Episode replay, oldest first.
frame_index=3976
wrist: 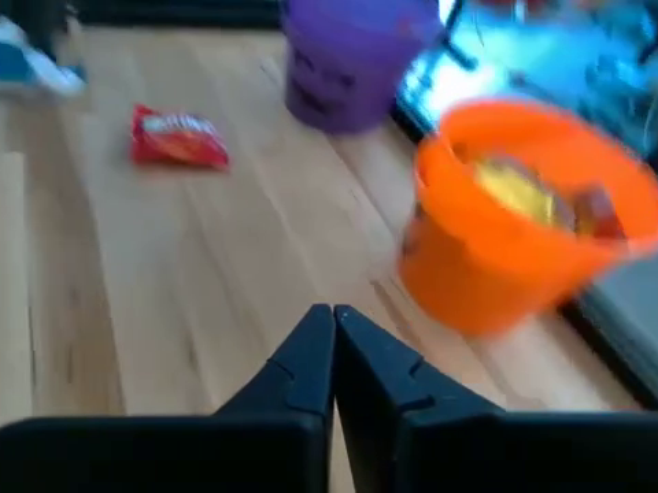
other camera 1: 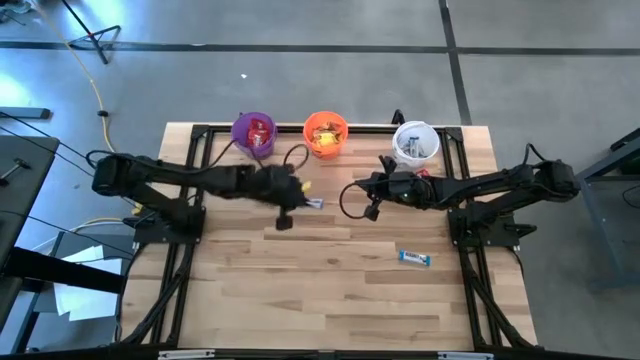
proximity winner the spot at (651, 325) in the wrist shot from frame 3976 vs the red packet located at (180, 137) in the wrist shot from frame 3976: the red packet located at (180, 137) in the wrist shot from frame 3976
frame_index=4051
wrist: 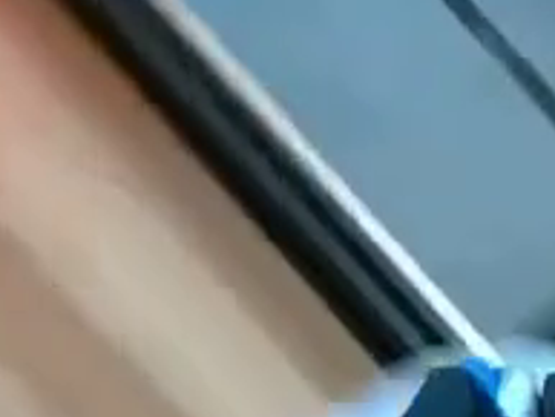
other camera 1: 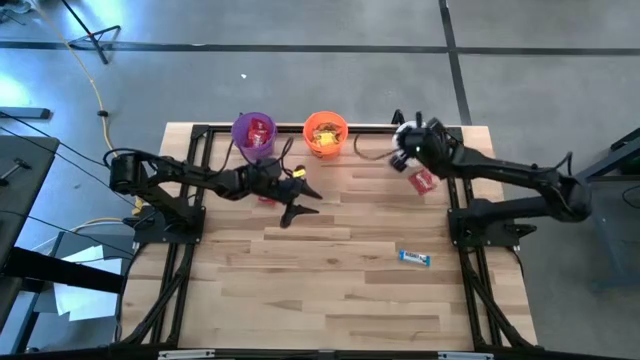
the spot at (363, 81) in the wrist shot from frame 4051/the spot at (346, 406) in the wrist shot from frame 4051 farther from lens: the spot at (363, 81) in the wrist shot from frame 4051
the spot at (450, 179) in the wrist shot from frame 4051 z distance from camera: 63.5 inches
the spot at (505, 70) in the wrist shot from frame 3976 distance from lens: 119.1 inches
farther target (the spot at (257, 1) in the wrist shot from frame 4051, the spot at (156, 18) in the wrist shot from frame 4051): the spot at (257, 1) in the wrist shot from frame 4051
